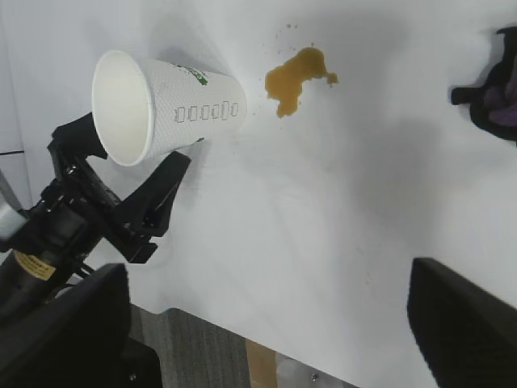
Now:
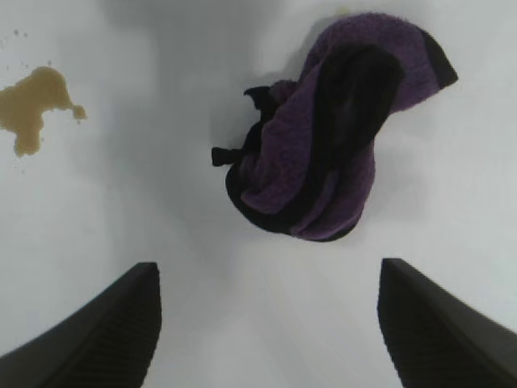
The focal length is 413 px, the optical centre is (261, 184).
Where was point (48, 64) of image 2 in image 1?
[311, 45]
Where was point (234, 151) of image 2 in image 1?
[475, 89]
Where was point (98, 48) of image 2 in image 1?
[354, 27]
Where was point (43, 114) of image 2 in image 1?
[302, 83]
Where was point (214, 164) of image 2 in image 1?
[453, 103]
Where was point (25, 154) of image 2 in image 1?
[285, 115]
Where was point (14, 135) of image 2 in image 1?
[278, 102]
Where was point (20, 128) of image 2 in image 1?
[283, 96]
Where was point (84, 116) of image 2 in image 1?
[336, 81]
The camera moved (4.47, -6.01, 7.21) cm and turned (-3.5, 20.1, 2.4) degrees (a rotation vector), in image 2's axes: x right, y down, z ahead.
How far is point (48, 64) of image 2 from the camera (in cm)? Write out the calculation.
Match in image 1: (311, 45)
Lens distortion: small
Corrected for the turn = (311, 45) rotated by (3.5, -20.1, -2.4) degrees = (157, 14)
Disparity in x = 157 - 48 = 109 px
Pixels from centre = 157 - 261 = -104 px
Depth = (focal length × move right - pixels from centre × move ahead) / disparity = (413 × 4.47 - (-104) × 7.21) / 109 = (1846.11 - (-749.84)) / 109 = 2595.95 / 109 = 23.8 cm
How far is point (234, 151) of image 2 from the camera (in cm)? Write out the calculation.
Match in image 1: (475, 89)
Lens distortion: small
Corrected for the turn = (475, 89) rotated by (3.5, -20.1, -2.4) degrees = (312, 68)
Disparity in y = 68 - 151 = -83 px
Pixels from centre = 68 - 184 = -116 px
Depth = (focal length × move down - pixels from centre × move ahead) / disparity = (413 × (-6.01) - (-116) × 7.21) / (-83) = (-2482.13 - (-836.36)) / (-83) = -1645.77 / (-83) = 19.8 cm
